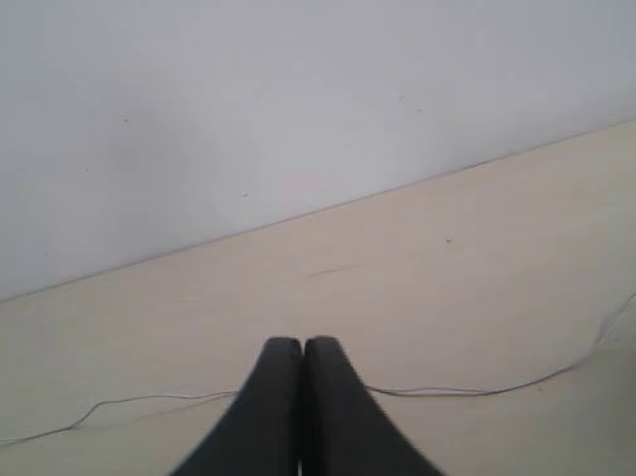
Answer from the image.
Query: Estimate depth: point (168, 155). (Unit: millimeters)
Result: 684 mm
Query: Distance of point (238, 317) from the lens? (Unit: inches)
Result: 22.3 in
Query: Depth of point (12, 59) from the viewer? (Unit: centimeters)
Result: 62.6 cm
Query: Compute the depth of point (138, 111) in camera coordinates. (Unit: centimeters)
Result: 65.8 cm
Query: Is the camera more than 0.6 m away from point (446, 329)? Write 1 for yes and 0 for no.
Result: 0
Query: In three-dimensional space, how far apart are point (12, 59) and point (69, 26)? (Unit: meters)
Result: 0.071 m
